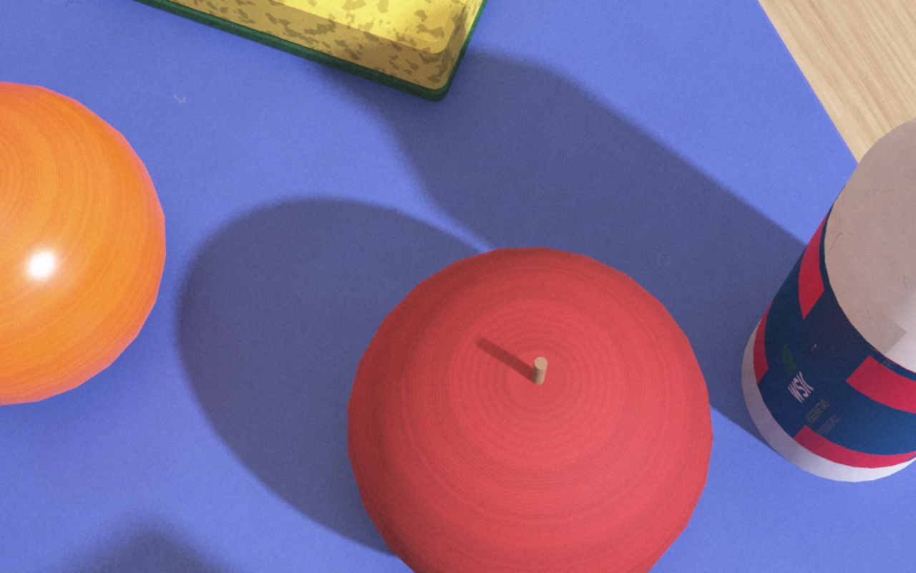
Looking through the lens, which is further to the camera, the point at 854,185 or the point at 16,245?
the point at 16,245

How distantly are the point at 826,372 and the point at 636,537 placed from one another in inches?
2.16

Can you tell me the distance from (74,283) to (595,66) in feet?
0.532

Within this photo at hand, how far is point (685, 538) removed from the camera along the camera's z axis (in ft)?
1.086

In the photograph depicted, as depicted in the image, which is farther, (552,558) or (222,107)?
(222,107)

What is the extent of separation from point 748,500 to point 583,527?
0.083 metres

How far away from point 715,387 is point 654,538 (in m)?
0.077

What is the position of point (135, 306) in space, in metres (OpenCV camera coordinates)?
(-0.075, 0.005, 0.312)

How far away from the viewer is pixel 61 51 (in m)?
0.381

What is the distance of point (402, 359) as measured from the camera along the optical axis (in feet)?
0.914

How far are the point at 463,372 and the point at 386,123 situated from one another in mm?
122

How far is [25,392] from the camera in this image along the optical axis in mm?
307

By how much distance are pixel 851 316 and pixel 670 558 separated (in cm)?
9.5

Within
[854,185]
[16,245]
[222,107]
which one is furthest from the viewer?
[222,107]

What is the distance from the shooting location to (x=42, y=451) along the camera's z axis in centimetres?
33.9

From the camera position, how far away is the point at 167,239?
0.360 metres

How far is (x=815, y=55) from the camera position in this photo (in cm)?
113.5

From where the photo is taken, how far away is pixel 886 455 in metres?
0.311

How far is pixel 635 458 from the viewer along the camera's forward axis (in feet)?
0.879

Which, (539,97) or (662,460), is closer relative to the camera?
(662,460)

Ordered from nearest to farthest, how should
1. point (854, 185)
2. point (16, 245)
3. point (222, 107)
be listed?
point (854, 185) < point (16, 245) < point (222, 107)

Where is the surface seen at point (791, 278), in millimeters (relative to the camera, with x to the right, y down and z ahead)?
(75, -2, 299)

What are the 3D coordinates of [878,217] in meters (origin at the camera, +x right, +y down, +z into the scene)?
(0.077, -0.013, 0.246)
